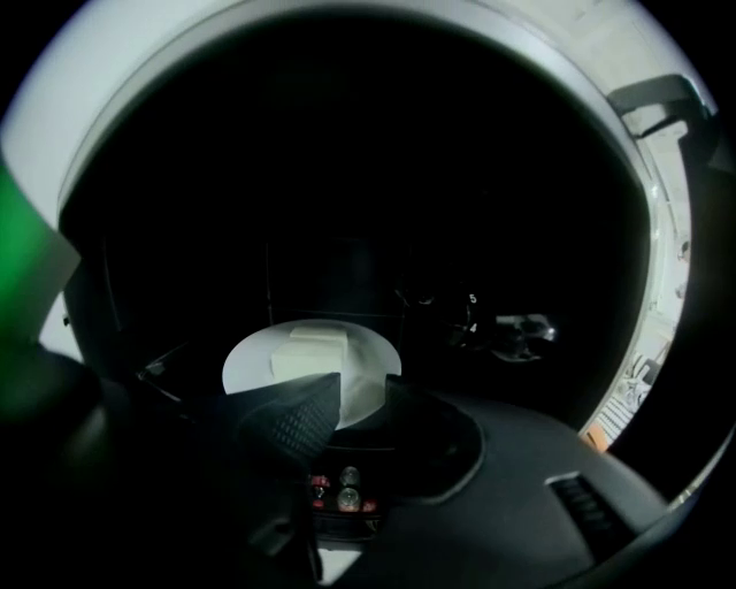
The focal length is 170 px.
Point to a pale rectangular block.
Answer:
(311,349)

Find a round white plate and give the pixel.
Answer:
(252, 366)

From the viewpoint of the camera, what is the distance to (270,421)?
0.142 ft
